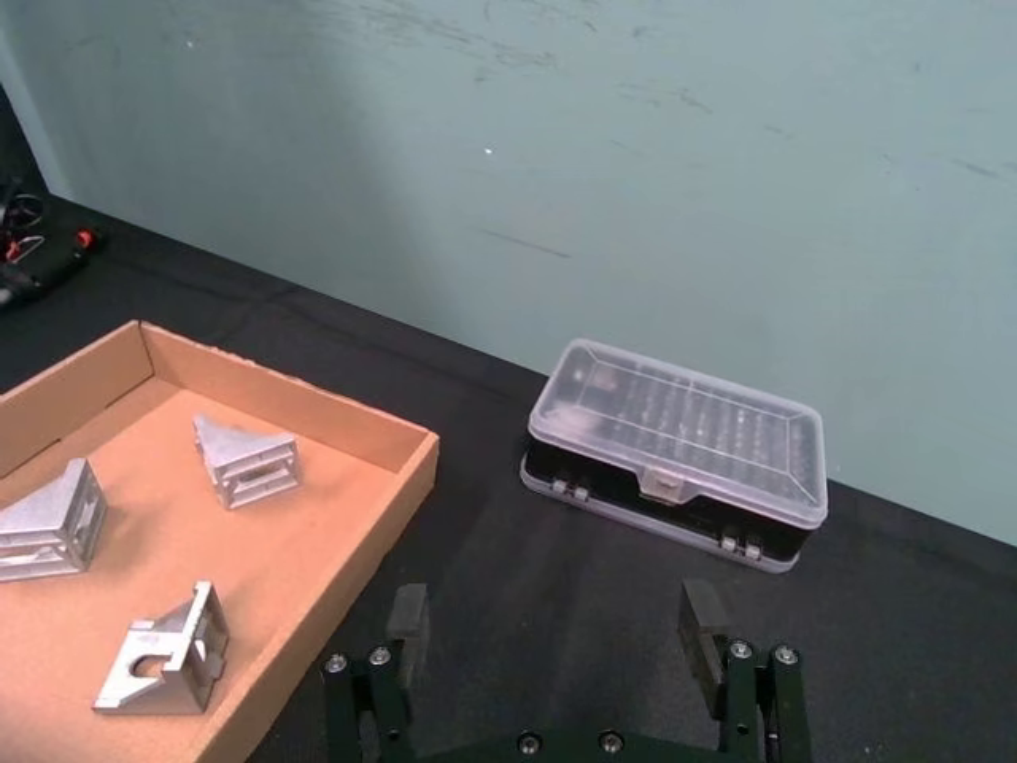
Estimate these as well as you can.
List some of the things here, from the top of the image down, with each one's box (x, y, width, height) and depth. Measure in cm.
brown cardboard tray: [0, 323, 439, 440]; 29.6 cm
clear plastic organizer box: [529, 340, 299, 189]; 33.7 cm
silver metal bracket: [194, 415, 106, 94]; 30.5 cm
silver metal bracket: [0, 458, 106, 124]; 26.2 cm
silver metal bracket: [92, 582, 137, 133]; 22.4 cm

